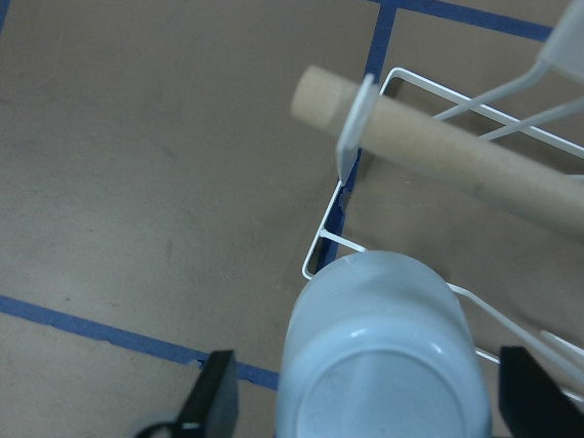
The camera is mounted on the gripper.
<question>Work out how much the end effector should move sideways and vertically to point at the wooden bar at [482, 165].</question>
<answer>Right by 22 millimetres, up by 69 millimetres.</answer>
